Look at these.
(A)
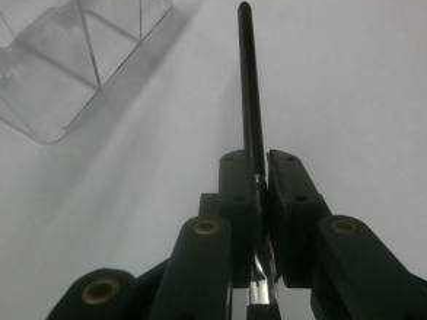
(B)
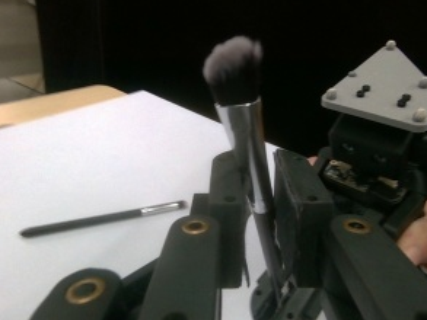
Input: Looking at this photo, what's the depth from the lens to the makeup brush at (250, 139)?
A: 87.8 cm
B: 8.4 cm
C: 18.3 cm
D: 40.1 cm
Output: B
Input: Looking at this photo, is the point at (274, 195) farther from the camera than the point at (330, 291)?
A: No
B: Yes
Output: B
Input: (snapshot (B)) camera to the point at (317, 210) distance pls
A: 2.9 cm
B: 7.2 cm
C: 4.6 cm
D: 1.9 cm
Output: B
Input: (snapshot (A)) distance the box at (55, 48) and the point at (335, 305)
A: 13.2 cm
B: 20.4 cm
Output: A
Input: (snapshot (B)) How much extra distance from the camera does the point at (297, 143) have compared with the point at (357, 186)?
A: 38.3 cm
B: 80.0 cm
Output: B
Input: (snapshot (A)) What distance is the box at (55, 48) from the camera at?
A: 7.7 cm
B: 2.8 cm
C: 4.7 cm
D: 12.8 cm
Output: D
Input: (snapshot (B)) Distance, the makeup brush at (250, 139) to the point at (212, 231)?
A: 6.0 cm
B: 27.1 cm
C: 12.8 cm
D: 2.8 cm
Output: D
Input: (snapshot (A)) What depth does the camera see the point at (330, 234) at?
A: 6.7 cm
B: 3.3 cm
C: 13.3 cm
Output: A
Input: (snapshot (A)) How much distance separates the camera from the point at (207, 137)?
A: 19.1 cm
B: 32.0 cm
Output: A
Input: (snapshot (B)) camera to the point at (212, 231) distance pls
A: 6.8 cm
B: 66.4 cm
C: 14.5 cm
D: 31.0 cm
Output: A
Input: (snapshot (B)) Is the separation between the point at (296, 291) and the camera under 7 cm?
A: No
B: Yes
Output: A
